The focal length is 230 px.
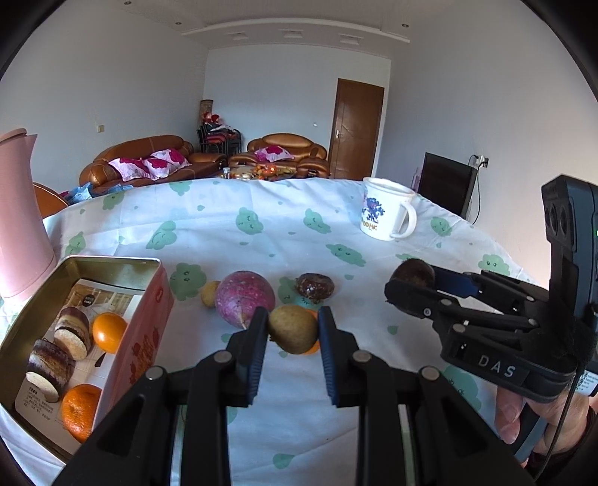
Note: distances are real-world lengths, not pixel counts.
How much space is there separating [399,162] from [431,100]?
46.65 inches

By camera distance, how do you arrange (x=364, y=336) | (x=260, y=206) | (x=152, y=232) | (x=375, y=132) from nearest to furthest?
1. (x=364, y=336)
2. (x=152, y=232)
3. (x=260, y=206)
4. (x=375, y=132)

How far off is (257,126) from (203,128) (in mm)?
1018

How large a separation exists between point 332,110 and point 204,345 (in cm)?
441.9

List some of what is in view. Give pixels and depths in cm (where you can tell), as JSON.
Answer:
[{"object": "open pink tin", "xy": [150, 329], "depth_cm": 14.9}, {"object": "purple round radish-like fruit", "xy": [245, 299], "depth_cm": 17.4}, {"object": "small brown-green fruit", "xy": [292, 328], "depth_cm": 10.5}, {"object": "white mug", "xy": [387, 213], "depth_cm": 36.1}, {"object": "dark wrinkled fruit", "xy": [315, 287], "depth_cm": 22.6}, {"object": "small yellow fruit", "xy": [210, 294]}]

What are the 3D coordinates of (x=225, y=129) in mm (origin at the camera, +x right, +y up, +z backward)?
(-1188, 2253, -3505)

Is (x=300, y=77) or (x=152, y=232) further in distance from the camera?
(x=300, y=77)

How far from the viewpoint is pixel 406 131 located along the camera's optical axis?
8.589ft

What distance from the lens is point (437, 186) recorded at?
58.32 inches

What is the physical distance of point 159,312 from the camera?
17.2cm

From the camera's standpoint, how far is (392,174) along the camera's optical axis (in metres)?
3.184

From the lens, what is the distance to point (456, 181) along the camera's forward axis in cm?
120.2

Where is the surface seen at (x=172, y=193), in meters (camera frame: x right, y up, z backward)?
(-0.209, 0.109, -0.349)

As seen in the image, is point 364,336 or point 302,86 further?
point 302,86

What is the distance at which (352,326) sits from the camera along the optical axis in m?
0.209

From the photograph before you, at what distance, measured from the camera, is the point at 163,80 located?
2316 mm

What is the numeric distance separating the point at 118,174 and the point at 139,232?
2224mm

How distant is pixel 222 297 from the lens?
177mm
